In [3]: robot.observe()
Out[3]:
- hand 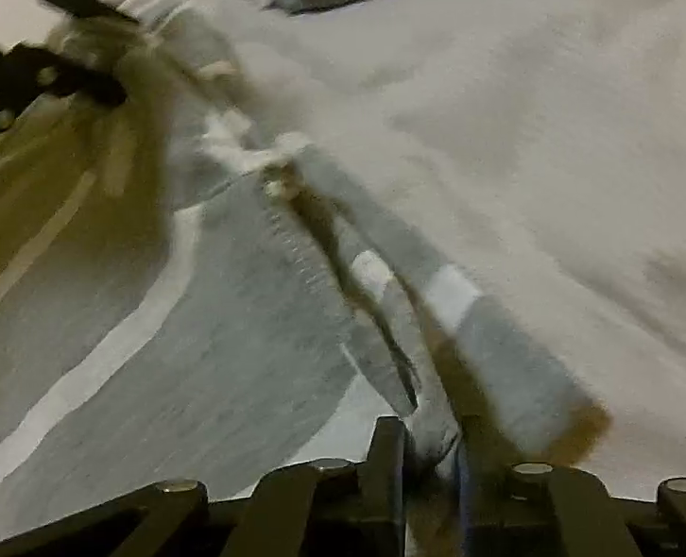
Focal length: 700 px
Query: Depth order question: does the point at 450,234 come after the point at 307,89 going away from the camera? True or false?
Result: false
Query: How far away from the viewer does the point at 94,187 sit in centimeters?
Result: 26.9
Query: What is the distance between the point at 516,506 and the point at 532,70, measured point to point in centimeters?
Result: 16.5
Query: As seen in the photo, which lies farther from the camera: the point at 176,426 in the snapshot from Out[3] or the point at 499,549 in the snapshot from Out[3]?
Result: point at 176,426 in the snapshot from Out[3]
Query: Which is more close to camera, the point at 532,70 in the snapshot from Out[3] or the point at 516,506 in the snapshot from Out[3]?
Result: point at 516,506 in the snapshot from Out[3]
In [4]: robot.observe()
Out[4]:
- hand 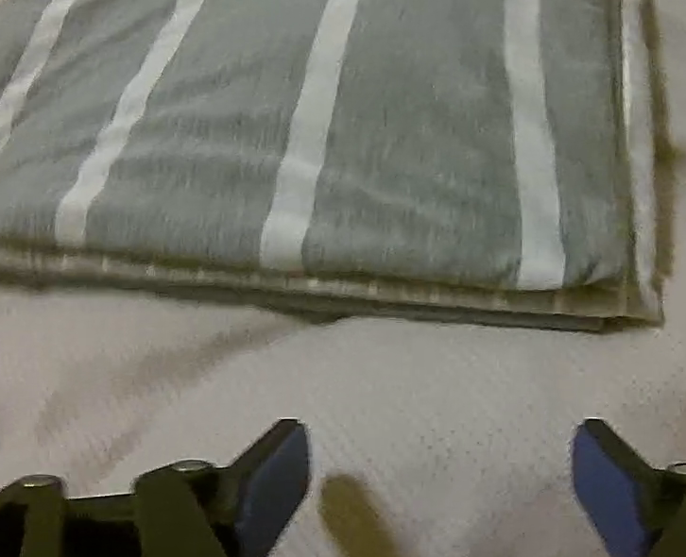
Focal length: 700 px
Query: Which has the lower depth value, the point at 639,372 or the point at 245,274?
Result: point at 639,372
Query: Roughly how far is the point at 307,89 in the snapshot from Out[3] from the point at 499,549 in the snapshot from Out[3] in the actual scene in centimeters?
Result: 20.5
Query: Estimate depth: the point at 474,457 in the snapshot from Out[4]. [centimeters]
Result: 17.7
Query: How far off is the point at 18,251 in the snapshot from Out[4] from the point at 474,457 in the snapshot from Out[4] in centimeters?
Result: 18.4
